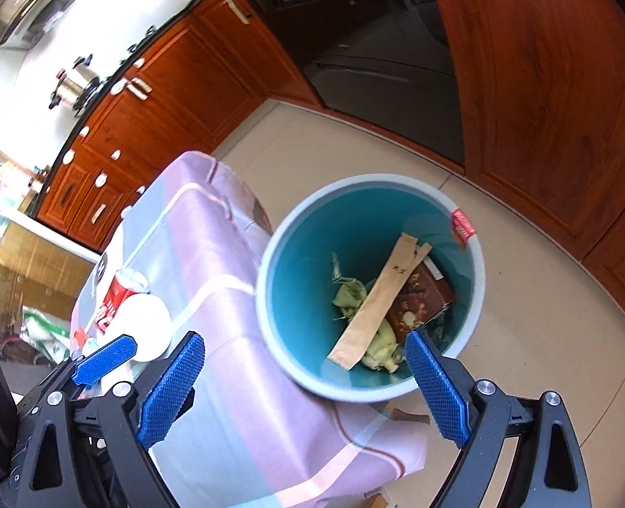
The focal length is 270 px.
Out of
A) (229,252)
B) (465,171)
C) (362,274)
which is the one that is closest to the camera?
(229,252)

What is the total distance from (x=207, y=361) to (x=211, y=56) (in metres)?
1.30

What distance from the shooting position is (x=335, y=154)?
94.8 centimetres

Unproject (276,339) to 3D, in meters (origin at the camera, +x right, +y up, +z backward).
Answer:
(-0.035, -0.085, -0.258)

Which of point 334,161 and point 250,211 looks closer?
point 250,211

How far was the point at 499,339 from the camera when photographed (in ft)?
1.59

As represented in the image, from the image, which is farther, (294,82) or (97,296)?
(294,82)

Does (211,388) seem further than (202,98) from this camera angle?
No

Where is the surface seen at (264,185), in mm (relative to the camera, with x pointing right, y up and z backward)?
(-197, 281, -1071)

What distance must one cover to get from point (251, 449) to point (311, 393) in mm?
86

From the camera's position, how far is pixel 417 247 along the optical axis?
1.166 feet

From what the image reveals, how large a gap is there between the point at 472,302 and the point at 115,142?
138.2 centimetres

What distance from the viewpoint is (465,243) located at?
22.0cm

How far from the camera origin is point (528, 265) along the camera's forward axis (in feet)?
1.66

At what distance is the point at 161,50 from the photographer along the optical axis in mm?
783

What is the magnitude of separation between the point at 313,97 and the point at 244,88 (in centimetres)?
50.1

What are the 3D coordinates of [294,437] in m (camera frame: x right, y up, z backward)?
(-0.013, -0.136, -0.167)

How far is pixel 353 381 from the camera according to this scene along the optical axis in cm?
27.4

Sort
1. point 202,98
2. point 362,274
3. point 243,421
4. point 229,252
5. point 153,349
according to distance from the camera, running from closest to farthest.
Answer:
point 243,421 → point 153,349 → point 229,252 → point 362,274 → point 202,98

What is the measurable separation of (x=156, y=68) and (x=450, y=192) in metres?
1.26

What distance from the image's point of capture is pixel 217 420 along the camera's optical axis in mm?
192

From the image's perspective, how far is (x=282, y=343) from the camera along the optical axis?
25.9 cm

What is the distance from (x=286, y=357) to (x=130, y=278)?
233mm
